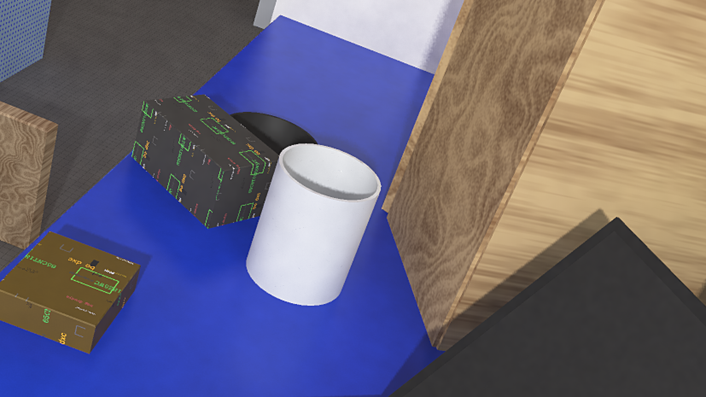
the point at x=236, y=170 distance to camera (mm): 776
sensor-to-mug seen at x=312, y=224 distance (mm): 704
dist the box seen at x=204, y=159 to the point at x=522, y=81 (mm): 288
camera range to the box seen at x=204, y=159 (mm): 781
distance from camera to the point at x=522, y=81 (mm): 683
